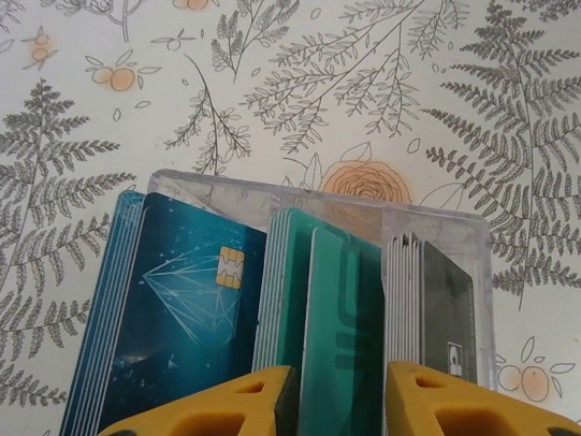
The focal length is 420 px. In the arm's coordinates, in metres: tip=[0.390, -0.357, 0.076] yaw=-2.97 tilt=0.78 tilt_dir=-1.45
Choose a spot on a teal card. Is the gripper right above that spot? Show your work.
Teal card: pixel (344, 325)
Spot straight below the gripper: (337, 383)
Offset right in the image ≈ 0.002 m
Offset up in the image ≈ 0.015 m
Image right, in the arm's axes = (cos(yaw), sin(yaw)) = (cos(-2.97), sin(-2.97)) = (-0.985, -0.171)
Image up, in the arm's axes = (-sin(yaw), cos(yaw)) = (0.171, -0.985)
Move = offset right * image right + offset up * image up = 0.002 * (-0.985, -0.171) + 0.015 * (0.171, -0.985) = (0.001, -0.015) m
New position = tip + move = (0.390, -0.357) + (0.001, -0.015) = (0.391, -0.372) m
Length of the move = sqrt(0.001^2 + (-0.015)^2) = 0.015 m
Lined up (within 0.02 m)? 0.015 < 0.02, so yes
